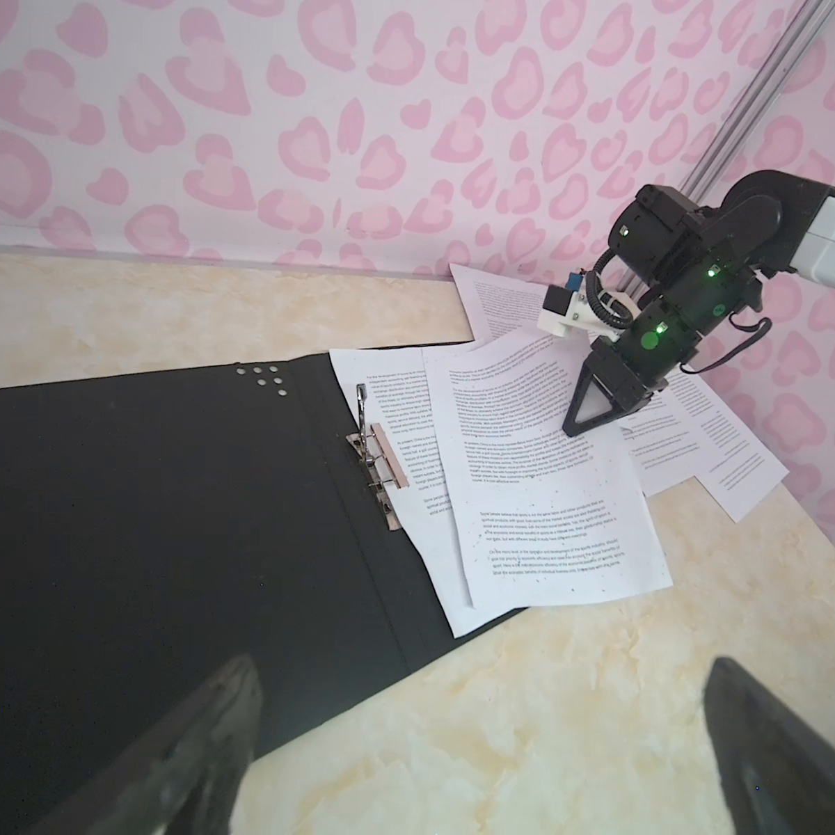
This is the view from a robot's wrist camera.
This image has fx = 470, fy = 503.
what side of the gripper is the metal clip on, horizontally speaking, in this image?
Left

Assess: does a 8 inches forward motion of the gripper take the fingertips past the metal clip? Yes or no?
No

